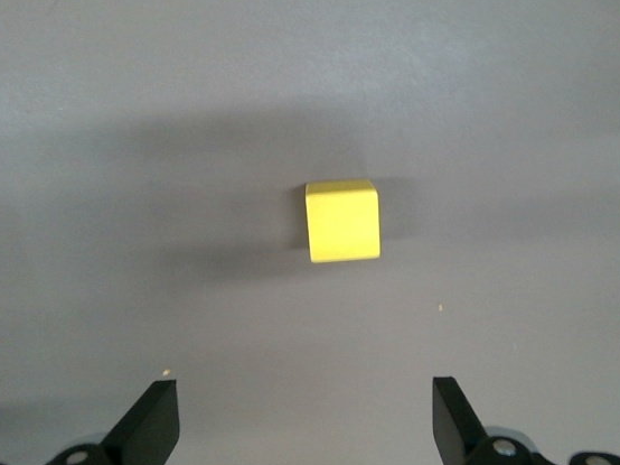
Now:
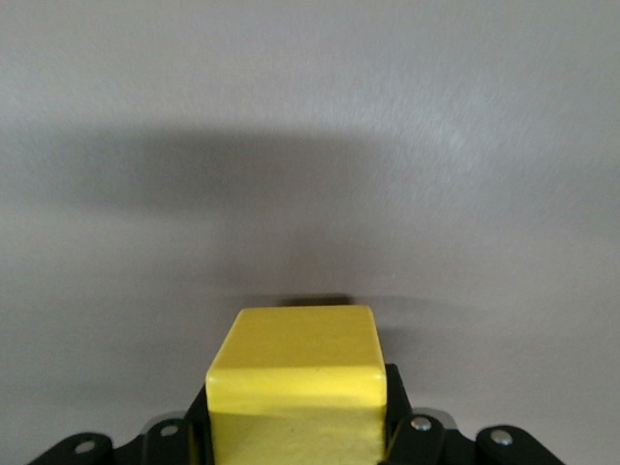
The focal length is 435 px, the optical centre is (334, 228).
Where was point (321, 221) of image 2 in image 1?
[355, 114]
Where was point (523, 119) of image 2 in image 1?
[452, 41]
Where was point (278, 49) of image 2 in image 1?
[319, 27]
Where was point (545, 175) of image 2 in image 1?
[468, 69]
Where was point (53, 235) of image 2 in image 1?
[219, 145]
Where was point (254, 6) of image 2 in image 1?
[304, 6]
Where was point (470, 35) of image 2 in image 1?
[417, 1]
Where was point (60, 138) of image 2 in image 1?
[216, 93]
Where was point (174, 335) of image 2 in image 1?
[287, 188]
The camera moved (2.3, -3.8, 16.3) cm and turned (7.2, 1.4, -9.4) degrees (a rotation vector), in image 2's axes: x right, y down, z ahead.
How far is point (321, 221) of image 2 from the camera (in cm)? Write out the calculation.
In image 1: (355, 114)
Lens distortion: small
Without the rotation = (355, 114) rotated by (-7.2, -1.4, 9.4) degrees = (357, 175)
Shift in y = 175 - 221 = -46 px
Pixels from centre = 175 - 228 = -53 px
Depth = (focal length * move down - pixels from centre * move ahead) / shift = (435 * (-3.8) - (-53) * 16.3) / (-46) = (-1653 - (-863.9)) / (-46) = -789.1 / (-46) = 17.2 cm
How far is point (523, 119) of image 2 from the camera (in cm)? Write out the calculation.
In image 1: (452, 41)
Lens distortion: small
Without the rotation = (452, 41) rotated by (-7.2, -1.4, 9.4) degrees = (459, 123)
Shift in x = 459 - 523 = -64 px
Pixels from centre = 459 - 334 = 125 px
Depth = (focal length * move right - pixels from centre * move ahead) / shift = (435 * 2.3 - 125 * 16.3) / (-64) = (1000.5 - 2037.5) / (-64) = -1037 / (-64) = 16.2 cm
